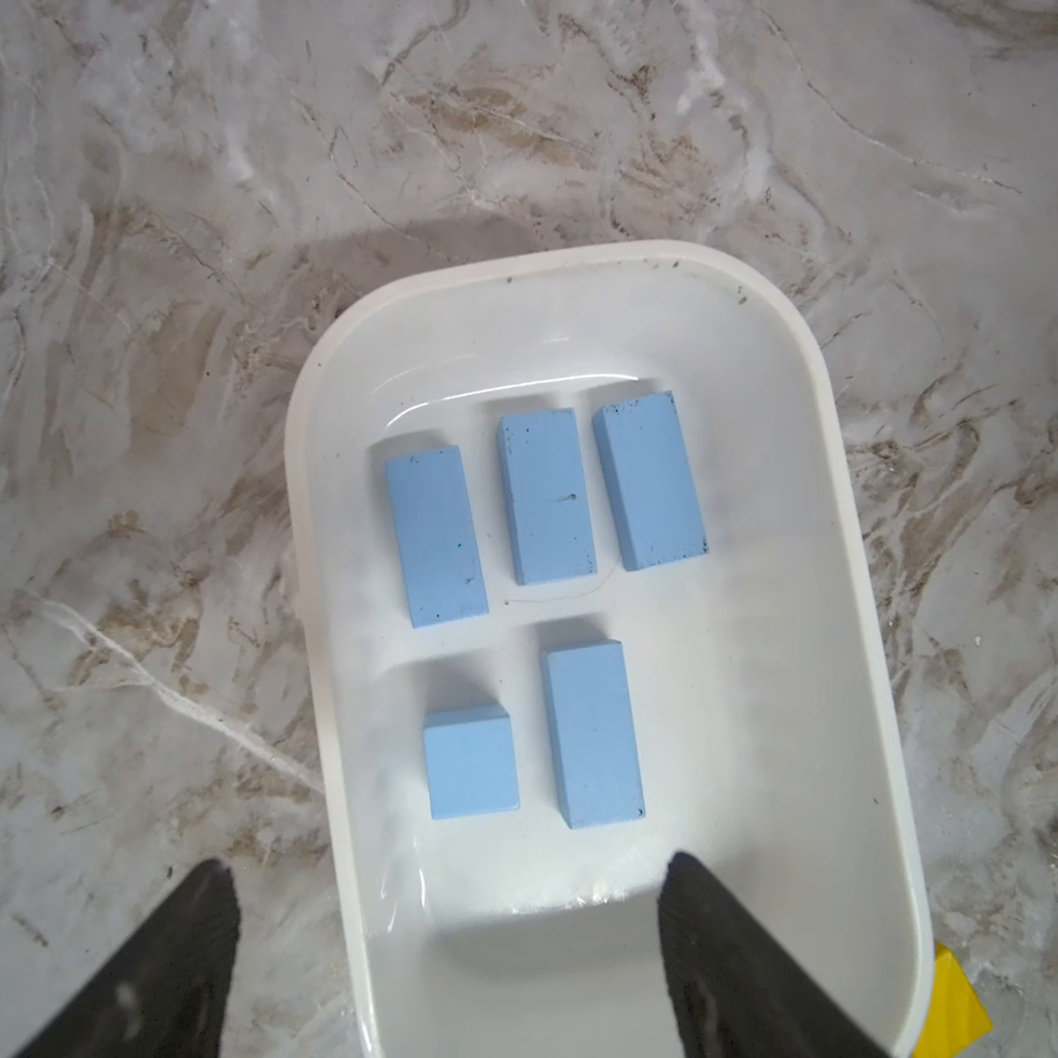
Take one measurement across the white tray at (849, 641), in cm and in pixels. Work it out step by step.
True size: about 16.3 cm
Opposite edges: (316, 707), (879, 635)
Size in pixels = sqrt((879 - 316)^2 + (707 - 635)^2) = 568 px
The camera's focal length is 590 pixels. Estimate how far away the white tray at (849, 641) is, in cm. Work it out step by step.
Distance = focal length * true size / size in pixels = 590 * 16.3 / 568 = 16.9 cm
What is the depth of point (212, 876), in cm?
8.9
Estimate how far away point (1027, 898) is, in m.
0.23
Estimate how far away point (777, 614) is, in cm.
21.1
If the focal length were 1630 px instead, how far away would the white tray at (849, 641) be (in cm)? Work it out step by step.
Distance = focal length * true size / size in pixels = 1630 * 16.3 / 568 = 46.8 cm
